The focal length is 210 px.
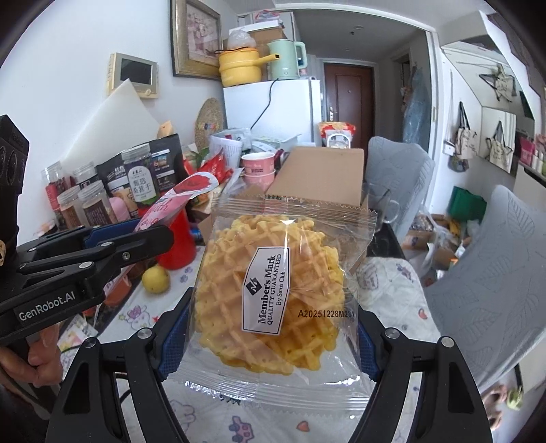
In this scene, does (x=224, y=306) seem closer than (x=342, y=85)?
Yes

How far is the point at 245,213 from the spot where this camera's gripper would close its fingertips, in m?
0.051

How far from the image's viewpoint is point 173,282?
39.1 cm

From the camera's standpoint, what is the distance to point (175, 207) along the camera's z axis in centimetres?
13.0

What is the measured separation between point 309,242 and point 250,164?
43.9 cm

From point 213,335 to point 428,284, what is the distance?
1.558 meters

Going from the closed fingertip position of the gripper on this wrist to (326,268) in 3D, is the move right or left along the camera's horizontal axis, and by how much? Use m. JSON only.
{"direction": "right", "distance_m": 0.027}

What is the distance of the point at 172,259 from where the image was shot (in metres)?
0.412

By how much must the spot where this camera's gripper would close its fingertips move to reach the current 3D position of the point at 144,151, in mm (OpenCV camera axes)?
(-221, -180, 175)

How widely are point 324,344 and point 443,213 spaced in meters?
2.336

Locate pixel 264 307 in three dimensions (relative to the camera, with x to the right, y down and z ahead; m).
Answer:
(-0.002, 0.032, 0.085)

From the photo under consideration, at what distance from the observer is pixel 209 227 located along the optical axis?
1.162ft

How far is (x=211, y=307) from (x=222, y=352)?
2.2 cm

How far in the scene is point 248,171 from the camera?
515 millimetres

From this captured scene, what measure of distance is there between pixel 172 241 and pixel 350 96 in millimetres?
3993

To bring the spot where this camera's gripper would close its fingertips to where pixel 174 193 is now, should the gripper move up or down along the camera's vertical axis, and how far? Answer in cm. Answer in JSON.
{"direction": "up", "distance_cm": 6.7}

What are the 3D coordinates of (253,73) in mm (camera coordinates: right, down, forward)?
(-80, -811, 840)

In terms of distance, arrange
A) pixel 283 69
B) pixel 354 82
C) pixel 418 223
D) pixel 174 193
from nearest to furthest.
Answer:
pixel 174 193, pixel 283 69, pixel 418 223, pixel 354 82

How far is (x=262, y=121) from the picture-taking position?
3.182ft

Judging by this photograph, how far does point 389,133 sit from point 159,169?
328.6 centimetres

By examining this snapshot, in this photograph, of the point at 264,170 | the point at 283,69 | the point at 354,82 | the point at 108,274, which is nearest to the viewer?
the point at 108,274

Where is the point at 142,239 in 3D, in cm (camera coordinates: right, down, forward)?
(-7.5, 0.4, 10.9)

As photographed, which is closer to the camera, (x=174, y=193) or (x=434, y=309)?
(x=174, y=193)

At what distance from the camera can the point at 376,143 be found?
2.467 feet

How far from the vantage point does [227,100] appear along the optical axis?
94.3cm

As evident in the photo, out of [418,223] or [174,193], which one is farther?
[418,223]

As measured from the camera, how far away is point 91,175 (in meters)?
0.314
